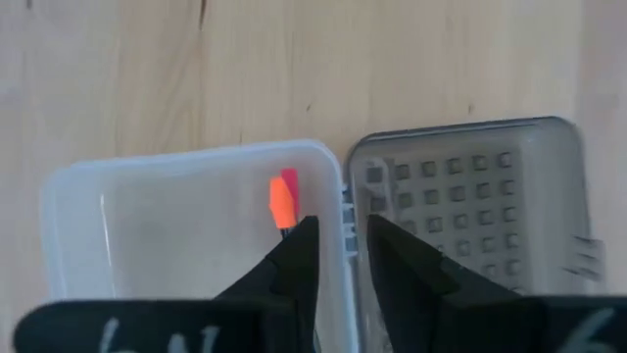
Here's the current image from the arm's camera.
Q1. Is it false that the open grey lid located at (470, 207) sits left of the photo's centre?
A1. yes

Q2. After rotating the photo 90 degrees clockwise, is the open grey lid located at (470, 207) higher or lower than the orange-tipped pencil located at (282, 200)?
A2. lower

